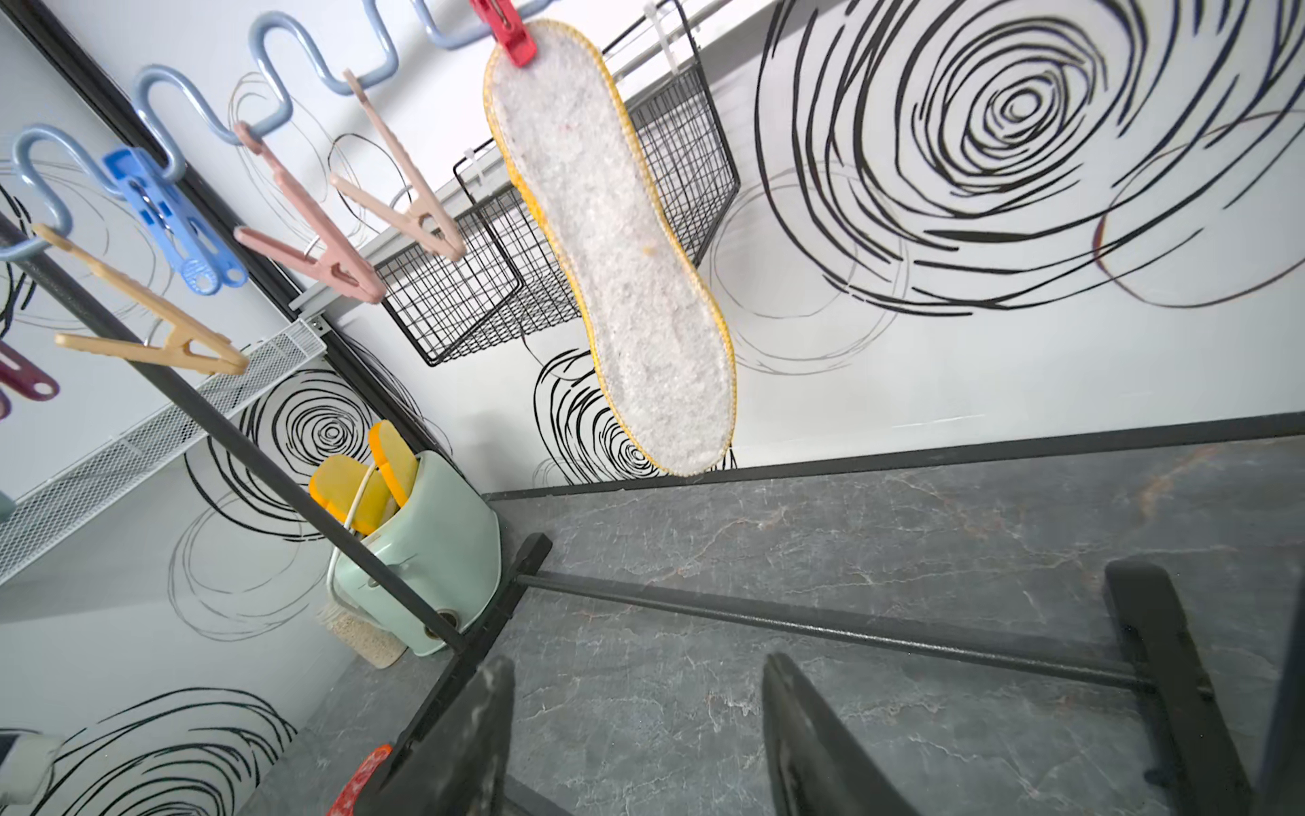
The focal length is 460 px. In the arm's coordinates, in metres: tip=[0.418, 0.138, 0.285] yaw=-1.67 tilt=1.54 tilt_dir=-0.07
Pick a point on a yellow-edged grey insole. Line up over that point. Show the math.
Yellow-edged grey insole: at (559, 123)
Spot straight below the gripper: below the image
Gap right in the image ≈ 0.016 m
Gap up in the image ≈ 0.182 m
Image right, in the arm's axes = (cos(yaw), sin(yaw)) = (cos(-1.67), sin(-1.67)) = (-0.099, -0.995)
Image up, in the arm's axes = (-sin(yaw), cos(yaw)) = (0.995, -0.099)
Move = gap right × image right + gap up × image up = 0.016 × (-0.099, -0.995) + 0.182 × (0.995, -0.099) = (0.180, -0.034) m
Goal = tip + move = (0.418, 0.138) + (0.180, -0.034) = (0.598, 0.104) m
Distance to move = √(0.180² + (-0.034)²) = 0.183 m
Lined up before moving (within 0.02 m)? 0.183 ≥ 0.02, so no
